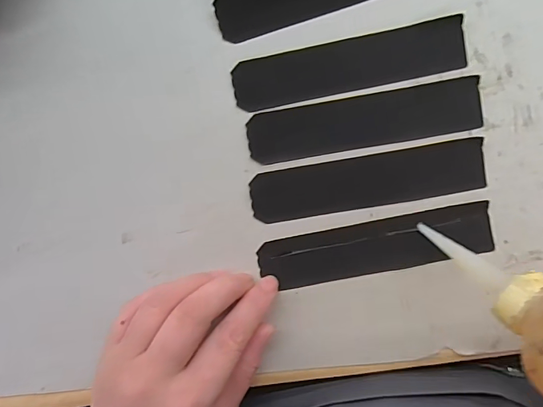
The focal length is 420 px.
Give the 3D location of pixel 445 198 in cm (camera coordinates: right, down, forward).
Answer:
(10.7, -0.3, 26.5)

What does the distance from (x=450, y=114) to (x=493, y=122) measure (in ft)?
0.081

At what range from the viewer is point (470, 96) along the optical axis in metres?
0.261

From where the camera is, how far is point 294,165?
26.9 centimetres

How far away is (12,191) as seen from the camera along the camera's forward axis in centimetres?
36.9

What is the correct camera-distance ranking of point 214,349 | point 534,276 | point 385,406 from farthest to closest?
1. point 385,406
2. point 214,349
3. point 534,276

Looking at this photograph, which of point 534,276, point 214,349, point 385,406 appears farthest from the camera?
point 385,406

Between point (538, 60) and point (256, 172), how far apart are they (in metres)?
0.180

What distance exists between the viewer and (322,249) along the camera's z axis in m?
0.266

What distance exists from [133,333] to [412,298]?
16.8 centimetres

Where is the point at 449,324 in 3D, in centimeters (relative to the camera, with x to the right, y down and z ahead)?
(10.7, 7.3, 26.1)

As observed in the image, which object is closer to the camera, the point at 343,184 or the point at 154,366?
the point at 154,366

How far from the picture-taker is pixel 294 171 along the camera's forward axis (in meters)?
0.269

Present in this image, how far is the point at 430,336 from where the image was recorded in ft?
0.864

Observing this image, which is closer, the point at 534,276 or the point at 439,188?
the point at 534,276

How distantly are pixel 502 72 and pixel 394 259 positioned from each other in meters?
0.129

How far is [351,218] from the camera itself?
0.265m

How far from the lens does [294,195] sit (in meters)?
0.269

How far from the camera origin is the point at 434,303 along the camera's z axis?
264mm

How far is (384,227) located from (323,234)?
0.037m

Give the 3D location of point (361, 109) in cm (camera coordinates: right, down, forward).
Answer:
(5.7, -5.9, 26.9)

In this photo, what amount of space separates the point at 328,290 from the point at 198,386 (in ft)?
0.324

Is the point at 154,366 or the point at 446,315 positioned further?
the point at 446,315
